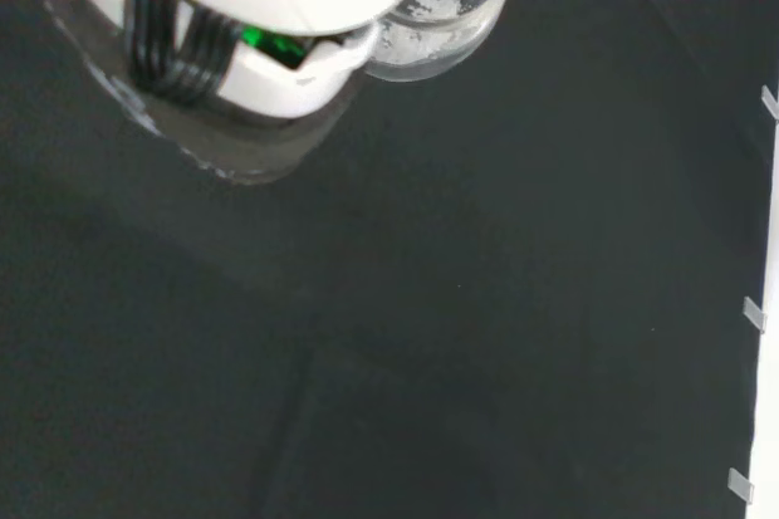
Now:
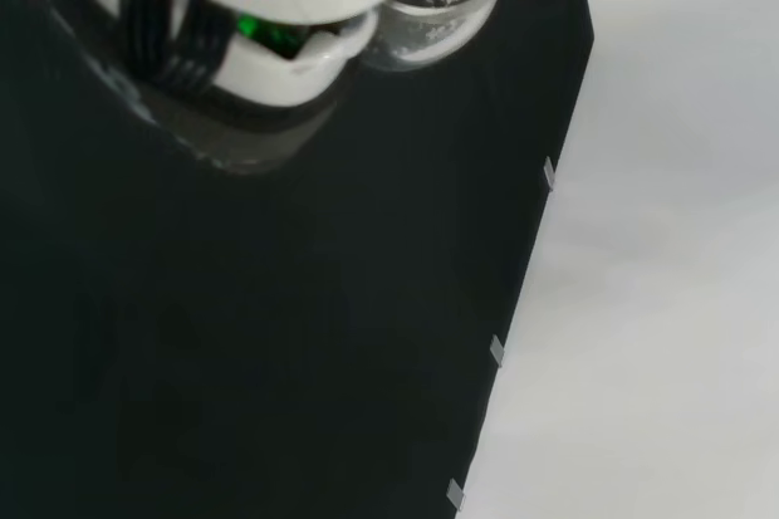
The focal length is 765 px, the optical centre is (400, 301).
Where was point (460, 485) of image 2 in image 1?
[744, 474]
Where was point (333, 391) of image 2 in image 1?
[559, 386]
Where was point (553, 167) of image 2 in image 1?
[774, 96]
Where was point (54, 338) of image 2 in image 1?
[249, 369]
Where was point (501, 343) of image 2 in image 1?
[758, 305]
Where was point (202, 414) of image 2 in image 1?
[417, 426]
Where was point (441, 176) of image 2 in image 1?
[635, 133]
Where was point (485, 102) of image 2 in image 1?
[670, 43]
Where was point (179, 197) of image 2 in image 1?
[343, 211]
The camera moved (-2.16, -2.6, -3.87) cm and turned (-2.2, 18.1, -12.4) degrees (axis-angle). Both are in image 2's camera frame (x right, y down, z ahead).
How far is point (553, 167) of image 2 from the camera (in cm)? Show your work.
Same point in image 1: (774, 96)
Lens distortion: small
Corrected for the turn = (774, 96) rotated by (2.2, -18.1, 12.4) degrees = (544, 140)
Disparity in y = 140 - 167 = -27 px
Pixels from centre = 140 - 301 = -161 px
Depth = (focal length * move down - pixels from centre * move ahead) / disparity = (765 * (-2.6) - (-161) * (-3.87)) / (-27) = (-1989 - 623.07) / (-27) = -2612.07 / (-27) = 96.7 cm
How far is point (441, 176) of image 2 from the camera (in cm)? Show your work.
Same point in image 1: (635, 133)
Lens distortion: small
Corrected for the turn = (635, 133) rotated by (2.2, -18.1, 12.4) degrees = (421, 138)
Disparity in y = 138 - 176 = -38 px
Pixels from centre = 138 - 301 = -163 px
Depth = (focal length * move down - pixels from centre * move ahead) / disparity = (765 * (-2.6) - (-163) * (-3.87)) / (-38) = (-1989 - 630.81) / (-38) = -2619.81 / (-38) = 68.9 cm
